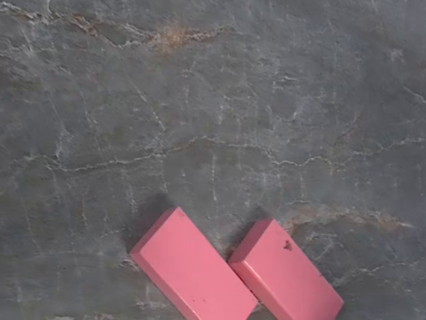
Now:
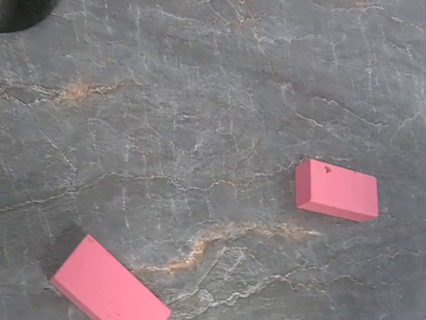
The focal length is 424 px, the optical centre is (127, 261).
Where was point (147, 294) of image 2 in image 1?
[235, 280]
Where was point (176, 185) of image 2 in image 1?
[270, 157]
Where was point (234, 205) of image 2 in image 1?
[328, 186]
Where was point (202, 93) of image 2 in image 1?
[307, 52]
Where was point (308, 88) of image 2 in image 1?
[419, 58]
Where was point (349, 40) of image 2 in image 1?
out of view
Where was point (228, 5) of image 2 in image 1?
out of view
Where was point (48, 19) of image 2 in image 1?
out of view
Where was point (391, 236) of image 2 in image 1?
out of view
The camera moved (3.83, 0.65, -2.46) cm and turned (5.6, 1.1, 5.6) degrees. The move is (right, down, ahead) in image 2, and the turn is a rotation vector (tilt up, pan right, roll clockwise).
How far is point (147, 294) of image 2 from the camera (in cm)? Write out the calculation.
Match in image 1: (235, 280)
Lens distortion: small
Without the rotation = (235, 280) rotated by (-5.6, -1.1, -5.6) degrees = (231, 311)
Parallax in x = 231 − 147 = 84 px
Pixels from centre = 231 − 127 = 104 px
Depth = (focal length × move right − pixels from centre × move ahead) / parallax = (424 × 3.83 − 104 × (-2.46)) / 84 = (1623.92 − (-255.84)) / 84 = 1879.76 / 84 = 22.4 cm
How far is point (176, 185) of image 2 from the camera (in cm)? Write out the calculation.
Match in image 1: (270, 157)
Lens distortion: small, but non-square pixels can throw off triangulation
Depth by eye ≈ 25.9 cm
